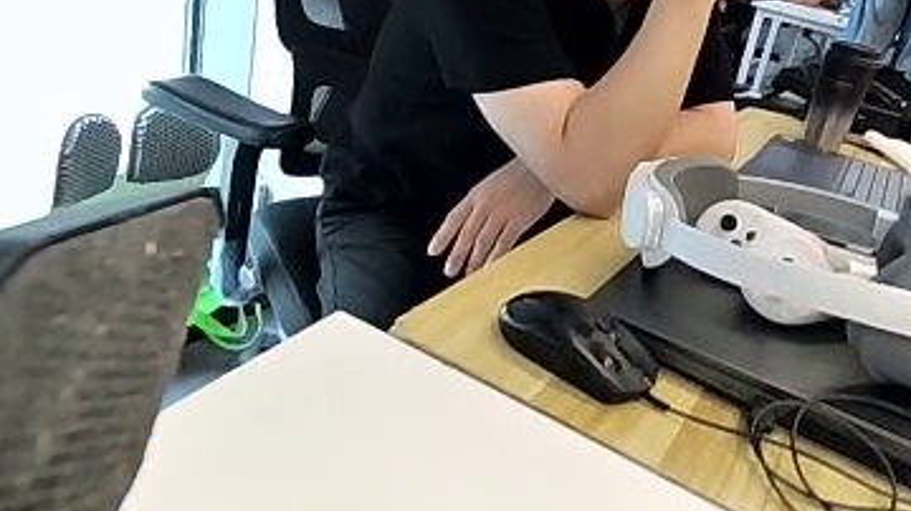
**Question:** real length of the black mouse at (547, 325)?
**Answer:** About 10.4cm

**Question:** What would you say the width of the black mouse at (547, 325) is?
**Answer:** About 4.5cm

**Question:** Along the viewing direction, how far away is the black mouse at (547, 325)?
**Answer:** About 47.2cm

